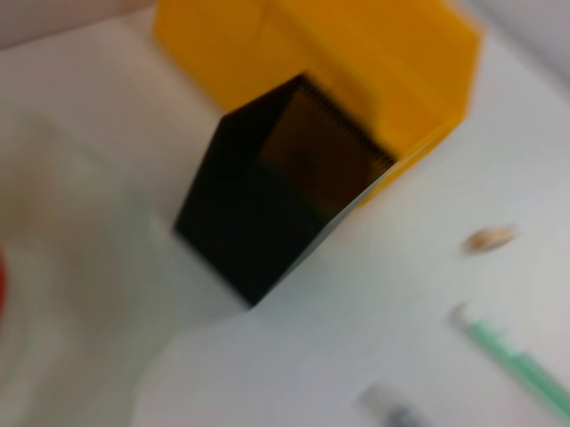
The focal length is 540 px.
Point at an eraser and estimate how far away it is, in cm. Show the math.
Location: (489, 238)
Edges: (464, 246), (514, 230)
Size in the image = √((514 - 464)² + (246 - 230)²) = 52 px
Real size ≈ 4.0 cm
Depth = focal length · real size / size in the image = 540 · 4.0 / 52 = 41.5 cm
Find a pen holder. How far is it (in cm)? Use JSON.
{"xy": [268, 223], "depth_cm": 28.1}
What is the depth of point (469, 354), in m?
0.376
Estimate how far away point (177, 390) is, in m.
0.291
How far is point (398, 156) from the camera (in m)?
0.286
